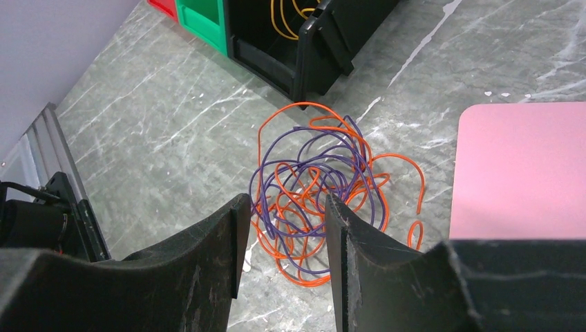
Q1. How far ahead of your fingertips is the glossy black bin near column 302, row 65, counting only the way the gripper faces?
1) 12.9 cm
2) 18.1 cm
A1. 1

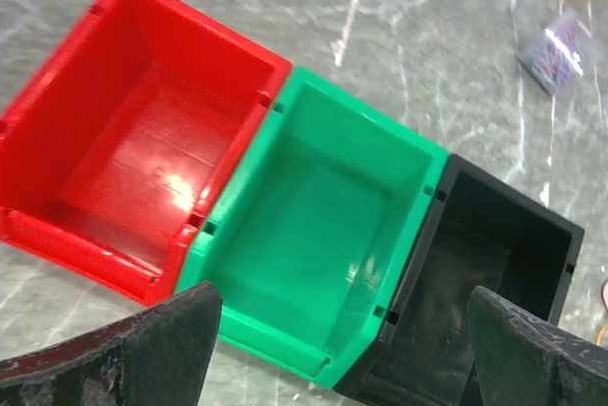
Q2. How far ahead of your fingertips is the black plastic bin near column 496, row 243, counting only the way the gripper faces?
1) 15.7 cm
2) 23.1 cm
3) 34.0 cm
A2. 1

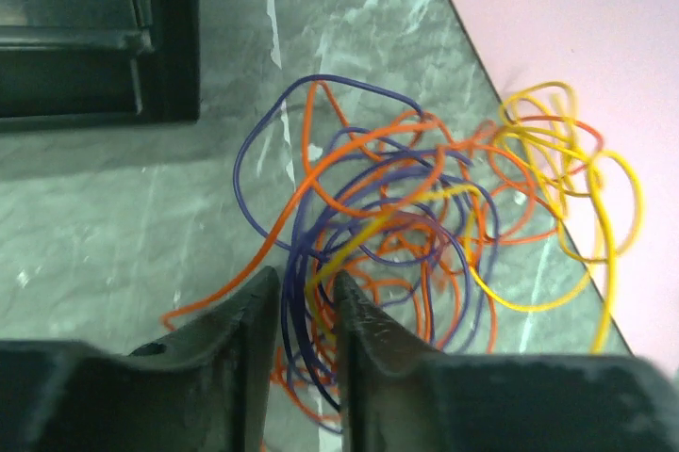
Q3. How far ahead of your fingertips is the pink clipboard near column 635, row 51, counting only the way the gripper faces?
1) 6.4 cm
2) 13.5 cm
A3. 2

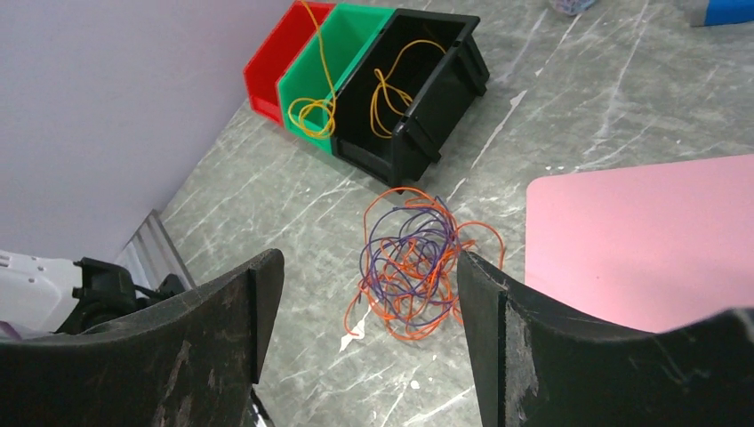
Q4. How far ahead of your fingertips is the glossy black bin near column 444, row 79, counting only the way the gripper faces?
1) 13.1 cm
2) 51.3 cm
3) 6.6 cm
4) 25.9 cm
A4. 4

